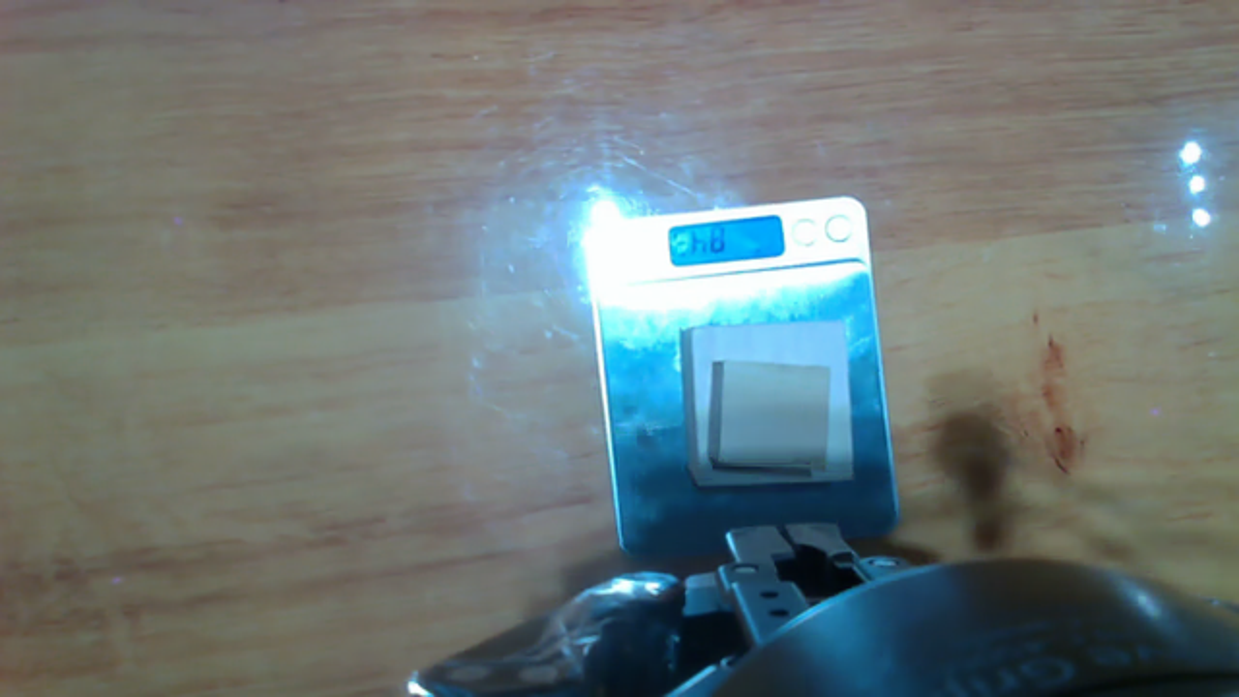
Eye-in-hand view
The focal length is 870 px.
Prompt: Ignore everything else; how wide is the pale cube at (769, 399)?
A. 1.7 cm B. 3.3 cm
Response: B

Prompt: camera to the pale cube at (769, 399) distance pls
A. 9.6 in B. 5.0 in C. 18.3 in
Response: A

